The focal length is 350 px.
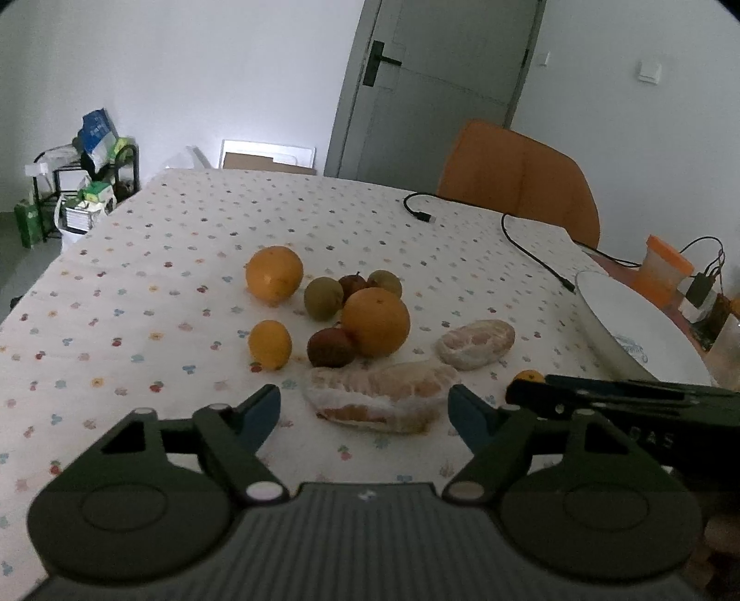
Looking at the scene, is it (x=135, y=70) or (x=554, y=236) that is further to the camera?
(x=135, y=70)

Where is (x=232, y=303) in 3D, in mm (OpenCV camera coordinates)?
(-89, -4, 216)

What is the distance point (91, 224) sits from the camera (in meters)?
1.084

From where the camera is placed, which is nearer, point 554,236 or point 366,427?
point 366,427

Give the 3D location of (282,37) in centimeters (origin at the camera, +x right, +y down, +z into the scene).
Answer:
(-38.3, -121.8, 114.6)

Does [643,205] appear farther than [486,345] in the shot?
Yes

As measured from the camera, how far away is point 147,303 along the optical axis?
0.193 m

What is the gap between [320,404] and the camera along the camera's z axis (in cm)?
16.3

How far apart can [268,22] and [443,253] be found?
59.73 inches

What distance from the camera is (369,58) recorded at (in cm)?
125.7

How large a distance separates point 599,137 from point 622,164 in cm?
16.9

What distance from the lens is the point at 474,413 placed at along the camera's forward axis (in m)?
0.117

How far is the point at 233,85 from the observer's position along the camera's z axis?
49.08 inches

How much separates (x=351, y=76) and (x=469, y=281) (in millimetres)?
1435

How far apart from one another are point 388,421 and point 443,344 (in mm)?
79

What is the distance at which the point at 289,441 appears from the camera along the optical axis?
0.150 meters

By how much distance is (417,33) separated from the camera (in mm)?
1197
